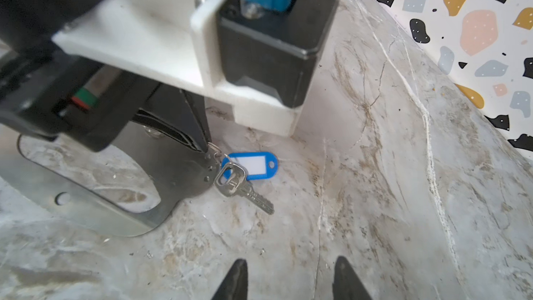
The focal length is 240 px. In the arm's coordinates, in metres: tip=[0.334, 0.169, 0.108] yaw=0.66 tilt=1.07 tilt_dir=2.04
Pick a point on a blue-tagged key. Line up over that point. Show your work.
Blue-tagged key: pixel (259, 163)
Where the gripper would land: (244, 283)
Offset right in the image ~ 0.003 m
Offset up in the image ~ 0.084 m
Image right, in the arm's axes = (cos(yaw), sin(yaw)) = (cos(0.66), sin(0.66)) = (0.790, 0.613)
Image up, in the arm's axes = (-sin(yaw), cos(yaw)) = (-0.613, 0.790)
Move = offset right * image right + offset up * image up = 0.003 * (0.790, 0.613) + 0.084 * (-0.613, 0.790) = (-0.049, 0.068) m
Target = tip + move = (0.334, 0.169) + (-0.049, 0.068) = (0.285, 0.237) m
Distance to move = sqrt((-0.049)**2 + 0.068**2) = 0.084 m
Lined up before the move (within 0.02 m)? 0.084 >= 0.02, so no
